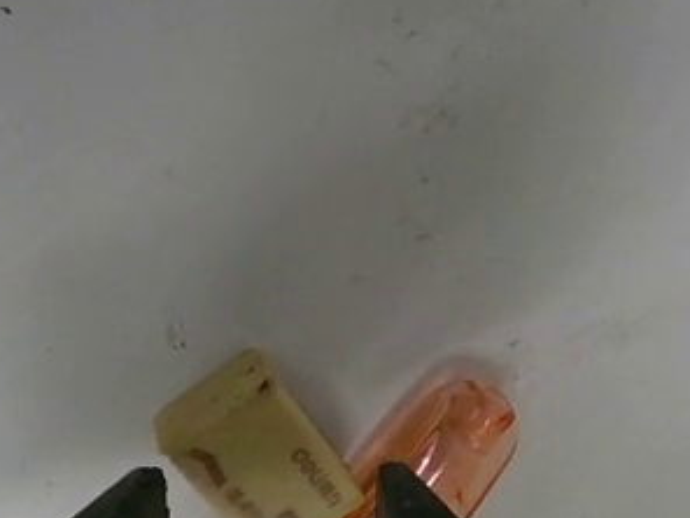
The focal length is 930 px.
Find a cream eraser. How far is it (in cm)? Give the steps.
Location: (238, 437)
Edges: (205, 498), (308, 422)
Span in the image = √((308 - 205)² + (498 - 422)²) = 128 px
Physical span ≈ 2.2 cm
Distance from the camera = focal length × physical span / span in the image = 930 × 2.2 / 128 = 16.0 cm
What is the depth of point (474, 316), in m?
0.167
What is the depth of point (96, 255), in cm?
14.2
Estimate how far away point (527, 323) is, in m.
0.171
